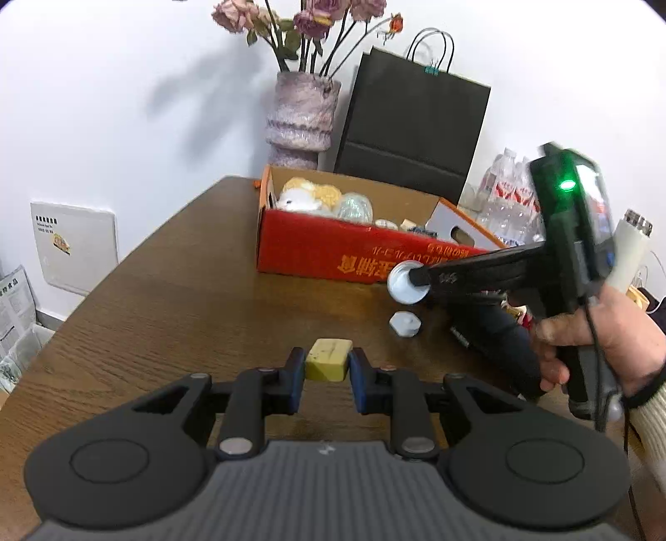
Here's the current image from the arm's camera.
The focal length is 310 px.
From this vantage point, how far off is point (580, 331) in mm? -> Roughly 138 millimeters from the viewpoint.
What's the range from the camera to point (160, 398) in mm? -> Its depth is about 77 millimeters.
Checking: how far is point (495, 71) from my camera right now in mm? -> Roughly 525 millimeters.
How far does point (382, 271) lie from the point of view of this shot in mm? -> It's 339 millimeters away.
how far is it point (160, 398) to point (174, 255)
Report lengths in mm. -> About 275 millimeters, straight-line.
